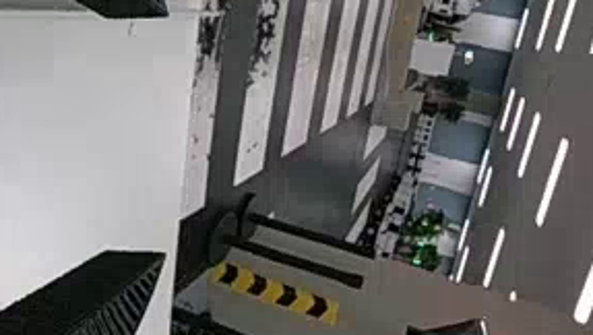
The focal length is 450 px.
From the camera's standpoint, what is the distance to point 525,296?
5833 millimetres

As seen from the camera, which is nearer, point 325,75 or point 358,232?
point 325,75

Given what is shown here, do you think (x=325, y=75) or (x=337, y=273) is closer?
(x=337, y=273)

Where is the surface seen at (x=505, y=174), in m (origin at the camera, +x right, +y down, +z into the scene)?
(4.639, 0.164, 9.689)

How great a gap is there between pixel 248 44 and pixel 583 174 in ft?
13.792

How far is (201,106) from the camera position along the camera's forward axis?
2.166 metres

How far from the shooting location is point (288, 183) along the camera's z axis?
12.321 feet

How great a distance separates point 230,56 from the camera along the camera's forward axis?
227.8 centimetres

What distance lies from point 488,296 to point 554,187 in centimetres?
358.0

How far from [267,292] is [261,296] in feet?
0.138

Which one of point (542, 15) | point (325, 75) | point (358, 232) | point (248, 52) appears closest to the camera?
point (248, 52)

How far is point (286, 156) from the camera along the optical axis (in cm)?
353.1

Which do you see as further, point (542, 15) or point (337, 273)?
point (542, 15)

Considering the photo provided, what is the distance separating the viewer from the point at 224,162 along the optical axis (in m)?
2.549

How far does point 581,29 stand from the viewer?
618.0 centimetres

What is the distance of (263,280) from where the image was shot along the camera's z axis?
270.8cm

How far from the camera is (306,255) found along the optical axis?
3.266 meters

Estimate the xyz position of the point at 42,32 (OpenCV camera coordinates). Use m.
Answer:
(-0.236, -0.127, 0.423)

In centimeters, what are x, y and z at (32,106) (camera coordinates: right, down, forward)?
(-25.0, -5.9, 43.7)

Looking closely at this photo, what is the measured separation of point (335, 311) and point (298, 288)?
26.0 centimetres

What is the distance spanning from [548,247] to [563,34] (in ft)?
13.498

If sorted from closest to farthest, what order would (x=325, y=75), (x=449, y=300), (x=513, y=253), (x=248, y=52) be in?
(x=248, y=52) → (x=449, y=300) → (x=325, y=75) → (x=513, y=253)

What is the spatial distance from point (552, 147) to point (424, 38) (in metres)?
3.374
